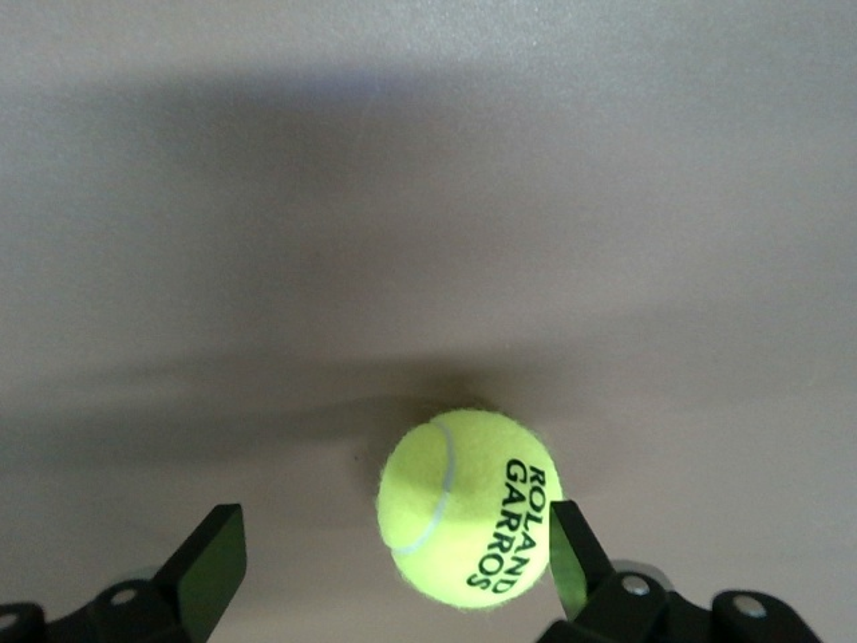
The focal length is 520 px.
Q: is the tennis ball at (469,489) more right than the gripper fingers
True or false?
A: true
